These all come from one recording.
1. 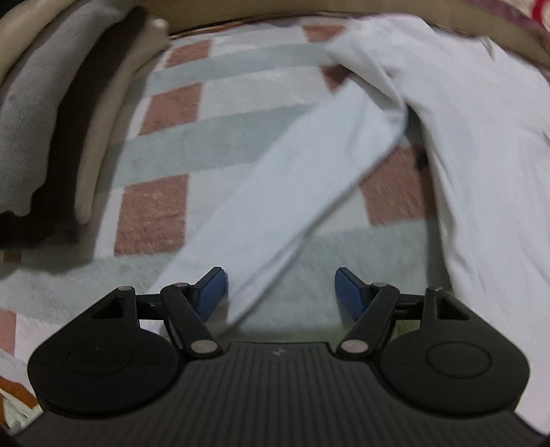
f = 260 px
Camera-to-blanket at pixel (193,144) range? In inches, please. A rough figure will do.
9 inches
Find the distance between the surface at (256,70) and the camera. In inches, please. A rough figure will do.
11 inches
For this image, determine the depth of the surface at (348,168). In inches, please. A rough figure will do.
8 inches
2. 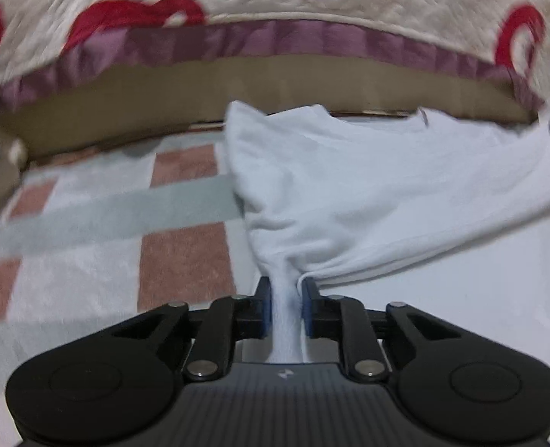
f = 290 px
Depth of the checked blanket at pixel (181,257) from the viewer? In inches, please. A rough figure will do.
8 inches
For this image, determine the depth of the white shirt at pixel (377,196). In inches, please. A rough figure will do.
8 inches
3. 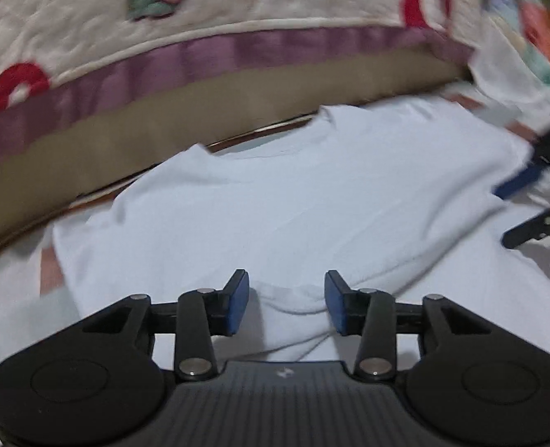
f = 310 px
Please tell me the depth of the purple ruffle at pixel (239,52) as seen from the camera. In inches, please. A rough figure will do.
12 inches
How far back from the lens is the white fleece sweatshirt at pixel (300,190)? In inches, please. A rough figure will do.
11 inches
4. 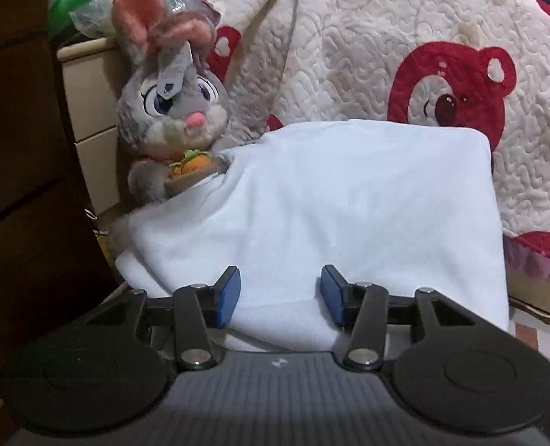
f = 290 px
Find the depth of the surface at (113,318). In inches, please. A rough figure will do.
3 inches
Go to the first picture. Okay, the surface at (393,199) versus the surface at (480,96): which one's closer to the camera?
the surface at (393,199)
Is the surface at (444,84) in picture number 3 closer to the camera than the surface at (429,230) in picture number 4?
no
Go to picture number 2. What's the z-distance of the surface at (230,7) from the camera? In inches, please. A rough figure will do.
10 inches
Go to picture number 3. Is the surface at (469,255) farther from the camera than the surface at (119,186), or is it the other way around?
the surface at (119,186)
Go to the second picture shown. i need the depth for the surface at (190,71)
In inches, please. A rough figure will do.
12 inches
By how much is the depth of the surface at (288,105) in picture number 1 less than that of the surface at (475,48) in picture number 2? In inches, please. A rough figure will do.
3 inches
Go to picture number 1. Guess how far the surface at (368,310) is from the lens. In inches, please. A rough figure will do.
3 inches
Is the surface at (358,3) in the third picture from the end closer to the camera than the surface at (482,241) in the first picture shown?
no
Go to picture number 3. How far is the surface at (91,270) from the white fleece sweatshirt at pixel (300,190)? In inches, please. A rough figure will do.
7 inches
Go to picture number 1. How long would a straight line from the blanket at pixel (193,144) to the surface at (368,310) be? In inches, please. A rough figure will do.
8 inches
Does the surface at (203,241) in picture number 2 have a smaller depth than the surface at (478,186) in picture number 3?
yes
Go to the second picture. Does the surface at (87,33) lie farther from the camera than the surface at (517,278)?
yes
